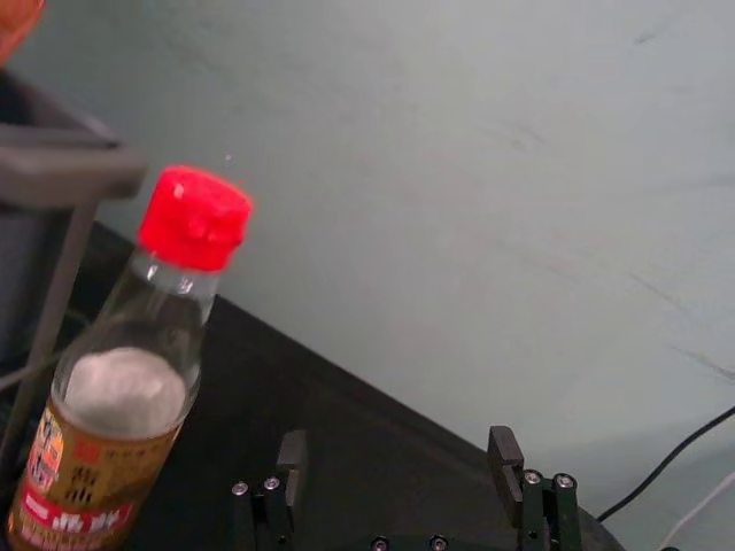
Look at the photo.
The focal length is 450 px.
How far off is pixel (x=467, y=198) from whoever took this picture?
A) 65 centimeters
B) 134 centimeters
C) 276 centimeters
A
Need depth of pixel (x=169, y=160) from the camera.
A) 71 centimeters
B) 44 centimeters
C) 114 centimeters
A
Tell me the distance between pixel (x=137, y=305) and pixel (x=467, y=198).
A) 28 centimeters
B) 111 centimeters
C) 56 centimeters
C
